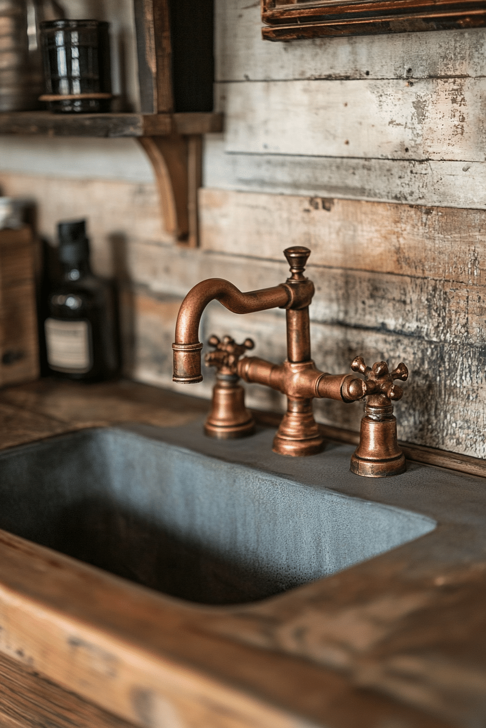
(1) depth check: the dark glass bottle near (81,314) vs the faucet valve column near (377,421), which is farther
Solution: the dark glass bottle
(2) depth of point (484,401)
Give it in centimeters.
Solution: 134.4 centimeters
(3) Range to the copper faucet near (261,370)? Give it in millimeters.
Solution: 1411 millimeters
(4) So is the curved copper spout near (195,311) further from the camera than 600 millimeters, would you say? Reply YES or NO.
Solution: YES
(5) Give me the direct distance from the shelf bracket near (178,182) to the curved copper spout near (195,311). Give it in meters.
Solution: 0.334 meters
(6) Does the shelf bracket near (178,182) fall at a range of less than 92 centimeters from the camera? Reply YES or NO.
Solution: NO
